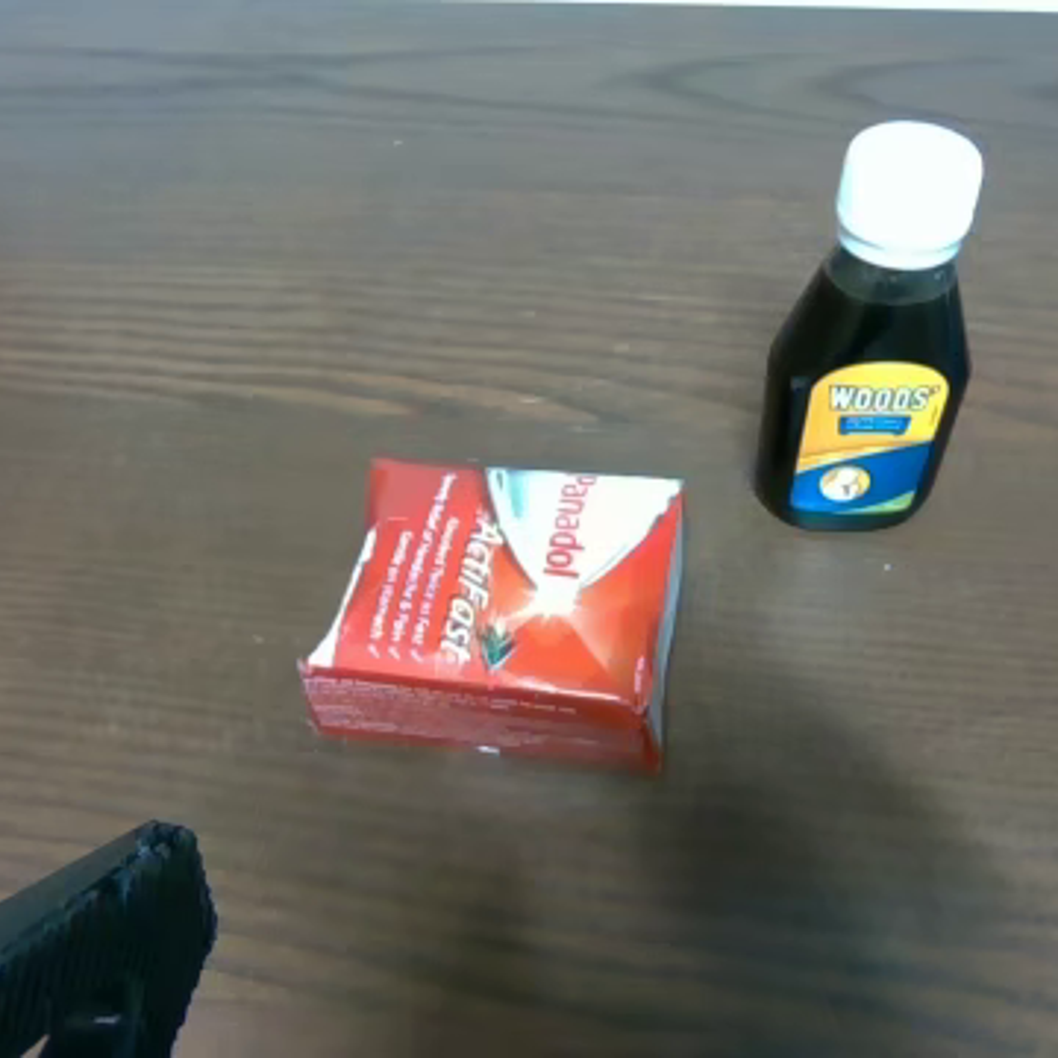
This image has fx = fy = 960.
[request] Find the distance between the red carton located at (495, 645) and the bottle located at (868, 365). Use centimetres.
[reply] About 11.2 centimetres apart.
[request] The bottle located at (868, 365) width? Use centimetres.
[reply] About 4.4 centimetres, judging by the image.
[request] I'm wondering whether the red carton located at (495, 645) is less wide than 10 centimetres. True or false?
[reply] True
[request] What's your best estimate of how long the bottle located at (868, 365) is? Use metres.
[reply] It measures roughly 0.112 metres.
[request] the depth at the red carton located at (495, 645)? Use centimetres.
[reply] Close to 21.9 centimetres.
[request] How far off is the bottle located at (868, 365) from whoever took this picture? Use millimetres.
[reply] 234 millimetres or so.
